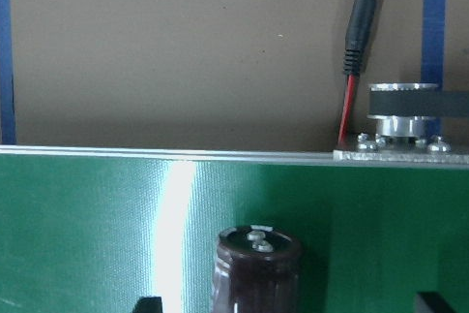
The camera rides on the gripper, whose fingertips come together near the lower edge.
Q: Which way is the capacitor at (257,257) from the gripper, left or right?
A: From what I can see, left.
